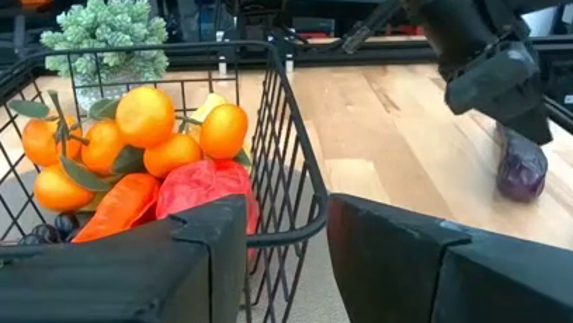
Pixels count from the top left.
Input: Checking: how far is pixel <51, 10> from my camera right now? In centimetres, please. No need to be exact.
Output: 193
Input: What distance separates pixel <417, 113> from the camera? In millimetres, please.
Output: 580
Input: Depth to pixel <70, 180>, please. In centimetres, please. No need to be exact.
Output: 33
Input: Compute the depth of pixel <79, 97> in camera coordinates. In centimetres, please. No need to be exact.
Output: 52
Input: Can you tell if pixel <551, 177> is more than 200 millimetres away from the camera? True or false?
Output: True
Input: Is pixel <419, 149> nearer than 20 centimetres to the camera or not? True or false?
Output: False
